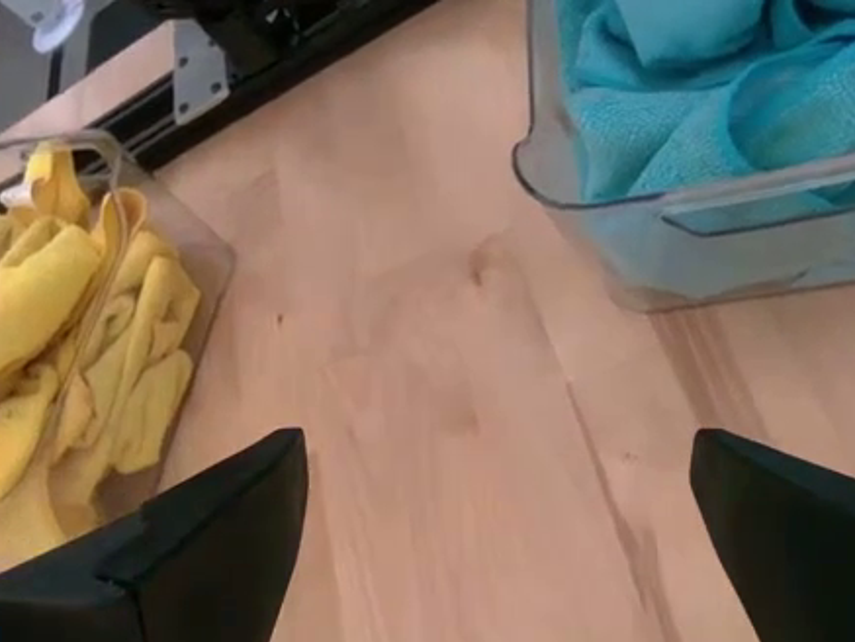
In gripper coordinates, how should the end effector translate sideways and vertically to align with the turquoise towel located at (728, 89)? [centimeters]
It's 7.8 centimeters to the right and 6.7 centimeters up in the gripper's frame.
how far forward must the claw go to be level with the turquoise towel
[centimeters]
11.7 centimeters or so.
